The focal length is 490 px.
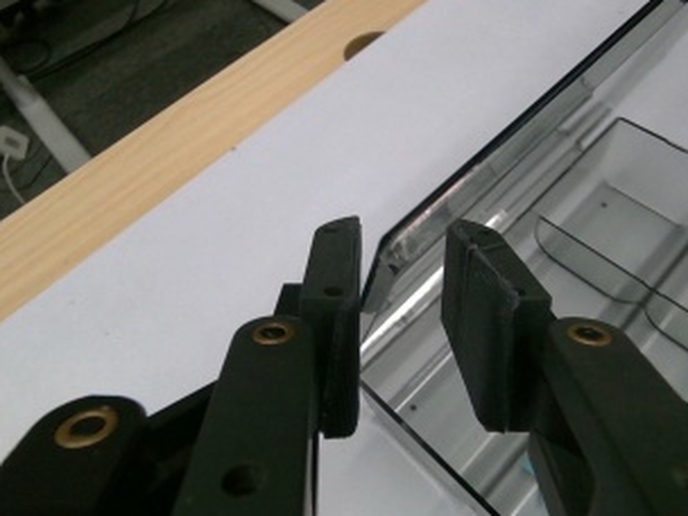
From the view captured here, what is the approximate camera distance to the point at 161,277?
0.919ft

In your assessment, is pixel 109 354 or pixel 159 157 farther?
pixel 159 157

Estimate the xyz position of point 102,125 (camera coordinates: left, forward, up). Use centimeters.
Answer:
(65.9, 137.8, 36.4)

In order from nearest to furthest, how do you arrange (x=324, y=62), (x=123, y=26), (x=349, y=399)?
(x=349, y=399)
(x=324, y=62)
(x=123, y=26)

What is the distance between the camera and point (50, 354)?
26.5 cm

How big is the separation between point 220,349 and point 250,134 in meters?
0.175

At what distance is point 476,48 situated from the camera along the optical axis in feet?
1.117

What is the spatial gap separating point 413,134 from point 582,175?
104mm

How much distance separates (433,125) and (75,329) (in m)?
0.238

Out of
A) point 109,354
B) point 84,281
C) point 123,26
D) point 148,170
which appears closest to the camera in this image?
point 109,354

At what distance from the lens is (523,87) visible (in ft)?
1.035

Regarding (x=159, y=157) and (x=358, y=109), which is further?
(x=159, y=157)

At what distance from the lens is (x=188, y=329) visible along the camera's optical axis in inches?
10.26

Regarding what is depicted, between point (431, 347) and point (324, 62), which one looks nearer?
point (431, 347)

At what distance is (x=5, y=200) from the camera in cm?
124.9

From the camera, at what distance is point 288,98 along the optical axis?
1.234ft

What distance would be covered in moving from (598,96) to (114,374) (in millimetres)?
325

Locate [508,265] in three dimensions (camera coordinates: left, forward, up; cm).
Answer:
(-3.0, 8.8, -0.1)

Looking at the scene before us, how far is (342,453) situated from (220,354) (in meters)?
0.080

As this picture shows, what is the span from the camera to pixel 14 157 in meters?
1.317

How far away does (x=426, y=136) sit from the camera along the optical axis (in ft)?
1.002

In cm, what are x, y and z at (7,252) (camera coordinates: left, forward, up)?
(22.2, 33.5, 0.4)

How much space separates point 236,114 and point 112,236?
0.126 metres
